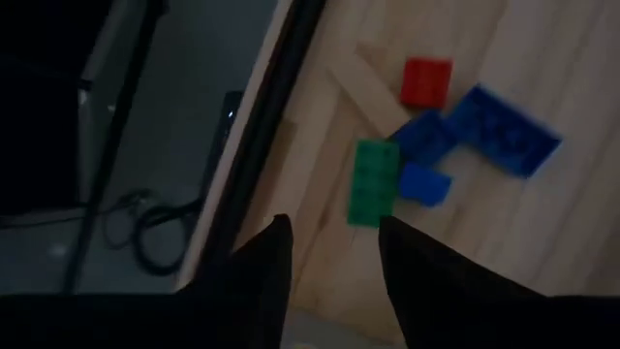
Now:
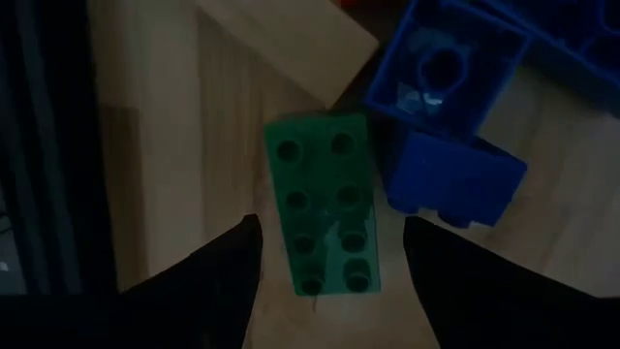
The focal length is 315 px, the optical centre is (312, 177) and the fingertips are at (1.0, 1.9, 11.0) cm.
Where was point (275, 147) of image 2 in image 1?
[362, 148]
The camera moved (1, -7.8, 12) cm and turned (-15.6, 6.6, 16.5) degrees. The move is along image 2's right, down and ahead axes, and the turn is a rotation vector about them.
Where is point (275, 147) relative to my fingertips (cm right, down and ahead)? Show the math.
In image 1: (362, 148)
Lens distortion: small
With the camera's turn undone = (362, 148) rotated by (15.6, -6.6, -16.5) degrees = (304, 50)
Disparity in y = 50 − 147 = -97 px
Pixels from centre = 50 − 177 = -127 px
Depth = (focal length × move down − pixels from centre × move ahead) / disparity = (315 × (-7.8) − (-127) × 12) / (-97) = (-2457 − (-1524)) / (-97) = -933 / (-97) = 9.6 cm
Right of the camera = (x − centre x) × depth / focal length = (275 − 312) × 9.6 / 315 = -1.1 cm
Down from the camera = (y − centre y) × depth / focal length = (147 − 177) × 9.6 / 315 = -0.9 cm
Offset = (right, down, depth) − fingertips = (-1.1, -0.9, 9.6) − (1.0, 1.9, 11.0) = (-2.1, -2.8, -1.4) cm
Between the fingers? no
